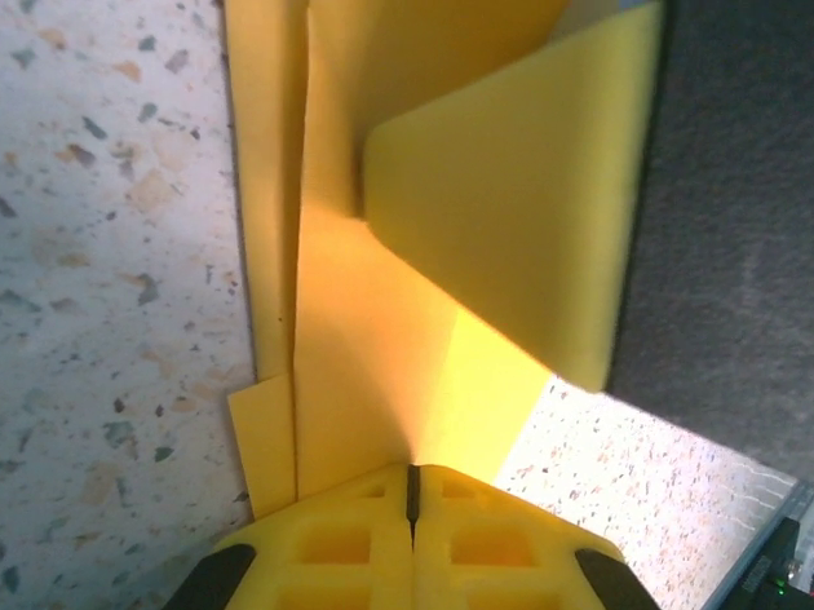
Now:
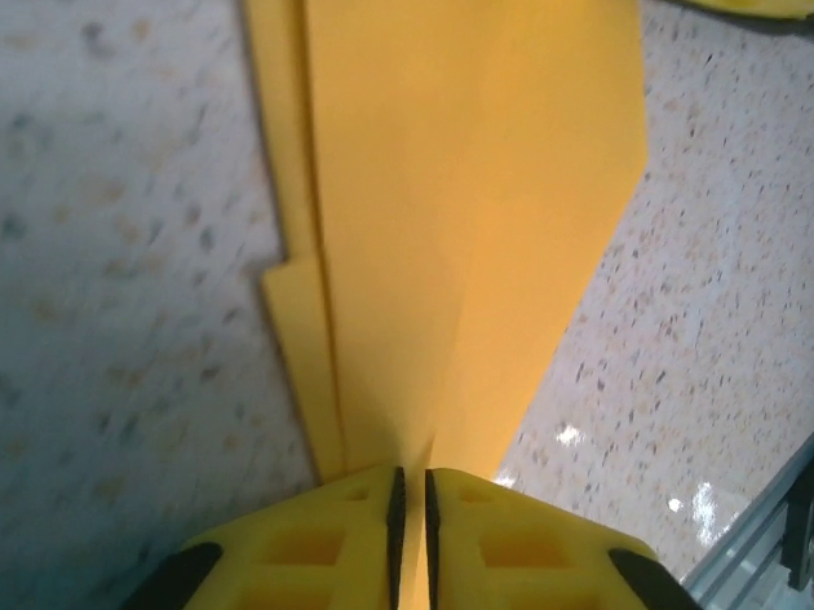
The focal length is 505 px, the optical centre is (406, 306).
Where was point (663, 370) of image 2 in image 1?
hidden
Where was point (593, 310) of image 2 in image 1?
hidden
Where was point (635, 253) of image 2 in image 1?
[544, 470]
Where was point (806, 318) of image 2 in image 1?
[714, 486]
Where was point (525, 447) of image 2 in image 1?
out of view
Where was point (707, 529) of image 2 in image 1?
out of view
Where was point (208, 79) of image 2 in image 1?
[41, 399]
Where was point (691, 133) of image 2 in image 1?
hidden
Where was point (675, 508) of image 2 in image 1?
out of view
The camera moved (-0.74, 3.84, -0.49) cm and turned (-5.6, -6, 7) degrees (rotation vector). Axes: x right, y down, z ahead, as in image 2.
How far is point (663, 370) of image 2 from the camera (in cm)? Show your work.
Match in image 1: hidden, so can't triangulate
Depth by eye ≈ 15.6 cm
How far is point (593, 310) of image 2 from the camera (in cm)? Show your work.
Match in image 1: hidden, so can't triangulate
Depth by eye ≈ 12.7 cm
